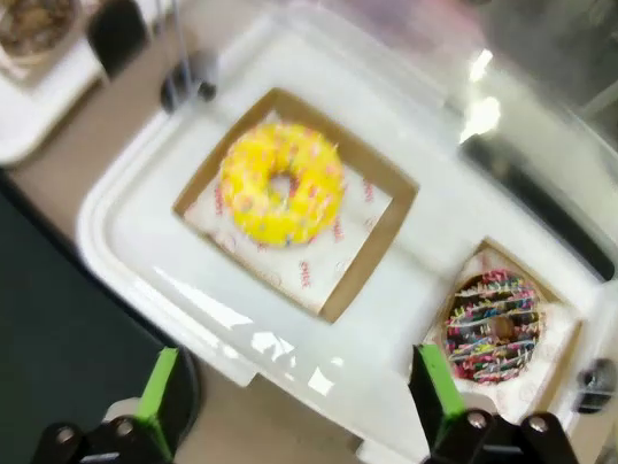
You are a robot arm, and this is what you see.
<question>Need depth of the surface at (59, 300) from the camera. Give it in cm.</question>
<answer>29 cm</answer>
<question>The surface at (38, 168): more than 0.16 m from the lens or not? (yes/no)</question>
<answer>yes</answer>
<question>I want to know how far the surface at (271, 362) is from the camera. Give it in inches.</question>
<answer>11 in</answer>
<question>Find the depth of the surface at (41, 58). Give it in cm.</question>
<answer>33 cm</answer>
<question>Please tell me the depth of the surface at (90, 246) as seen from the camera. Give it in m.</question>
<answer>0.28 m</answer>
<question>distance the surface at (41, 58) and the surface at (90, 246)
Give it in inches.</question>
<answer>9 in</answer>
